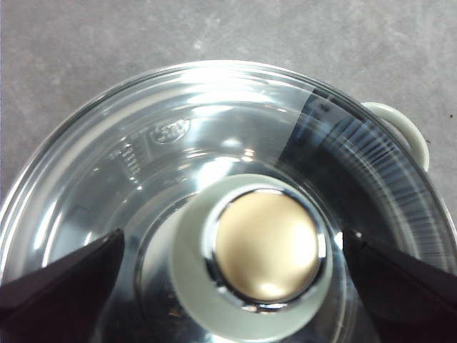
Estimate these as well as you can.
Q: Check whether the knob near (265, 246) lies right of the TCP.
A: Yes.
